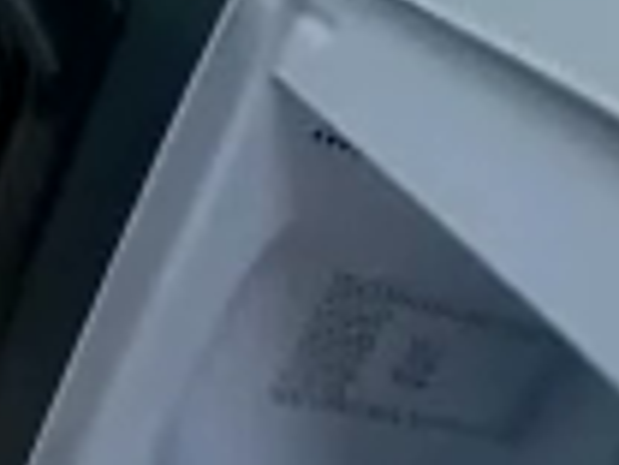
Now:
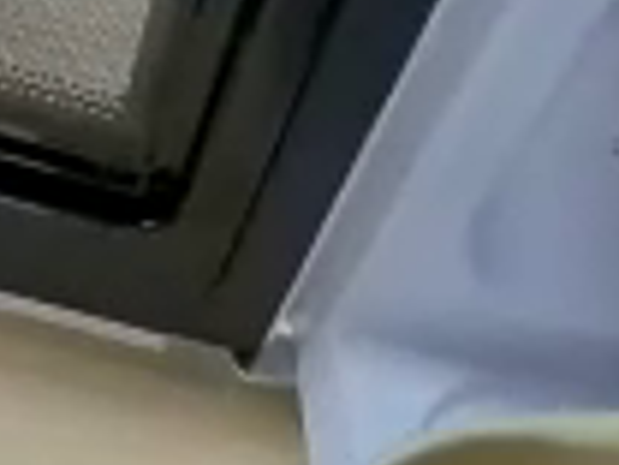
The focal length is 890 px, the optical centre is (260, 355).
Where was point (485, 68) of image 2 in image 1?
[142, 339]
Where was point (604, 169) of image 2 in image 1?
[262, 413]
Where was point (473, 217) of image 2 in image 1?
out of view
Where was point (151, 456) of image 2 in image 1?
out of view
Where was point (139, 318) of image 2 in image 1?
out of view
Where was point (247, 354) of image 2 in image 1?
out of view
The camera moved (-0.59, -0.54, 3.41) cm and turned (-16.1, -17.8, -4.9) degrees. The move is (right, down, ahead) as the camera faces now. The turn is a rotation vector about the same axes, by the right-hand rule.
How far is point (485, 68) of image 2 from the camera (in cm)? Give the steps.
Match in image 1: (142, 339)
Lens distortion: too large to triangulate
Depth by eye ≈ 20.1 cm
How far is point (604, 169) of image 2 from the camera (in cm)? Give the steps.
Match in image 1: (262, 413)
Lens distortion: too large to triangulate
Depth by eye ≈ 26.0 cm
